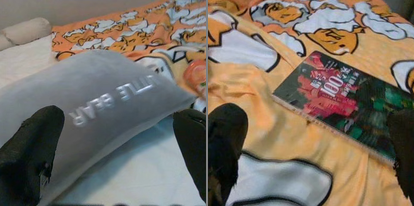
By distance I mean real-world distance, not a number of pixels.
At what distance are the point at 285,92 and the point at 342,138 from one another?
0.333 feet

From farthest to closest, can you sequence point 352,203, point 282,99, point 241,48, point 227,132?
point 241,48
point 282,99
point 352,203
point 227,132

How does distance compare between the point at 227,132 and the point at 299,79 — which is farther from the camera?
the point at 299,79

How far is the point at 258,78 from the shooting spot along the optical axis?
325mm

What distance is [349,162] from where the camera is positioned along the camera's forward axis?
25.3 cm

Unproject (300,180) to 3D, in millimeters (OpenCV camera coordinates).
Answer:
(-11, 79, 223)

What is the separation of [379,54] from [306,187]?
33.4 cm

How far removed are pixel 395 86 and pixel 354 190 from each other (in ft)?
0.694

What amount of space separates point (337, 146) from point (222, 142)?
0.672 feet

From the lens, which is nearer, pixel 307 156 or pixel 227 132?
pixel 227 132

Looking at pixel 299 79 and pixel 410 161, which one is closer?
pixel 410 161

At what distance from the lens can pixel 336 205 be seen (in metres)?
0.218

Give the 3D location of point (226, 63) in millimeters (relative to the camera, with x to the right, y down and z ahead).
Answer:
(-135, -63, 336)

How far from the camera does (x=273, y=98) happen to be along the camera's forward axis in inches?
11.71

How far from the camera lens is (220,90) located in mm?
295

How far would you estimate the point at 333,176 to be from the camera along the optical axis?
0.238m

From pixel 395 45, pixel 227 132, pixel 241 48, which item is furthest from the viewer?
pixel 395 45

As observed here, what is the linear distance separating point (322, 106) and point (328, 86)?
4.5 centimetres

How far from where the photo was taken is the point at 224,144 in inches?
2.91

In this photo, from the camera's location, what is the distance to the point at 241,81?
31.0 cm

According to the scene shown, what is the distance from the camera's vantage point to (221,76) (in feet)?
1.030

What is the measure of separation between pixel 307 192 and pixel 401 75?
0.287 m

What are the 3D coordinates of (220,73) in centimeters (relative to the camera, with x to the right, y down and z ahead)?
(-13.7, -4.5, 31.9)
